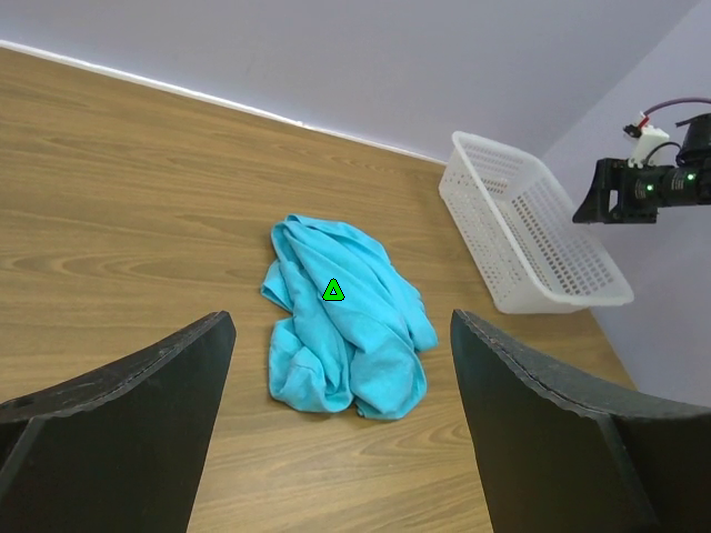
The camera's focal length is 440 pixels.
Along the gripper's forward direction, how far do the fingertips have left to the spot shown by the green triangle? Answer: 196 millimetres
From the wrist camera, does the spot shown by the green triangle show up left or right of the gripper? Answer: left
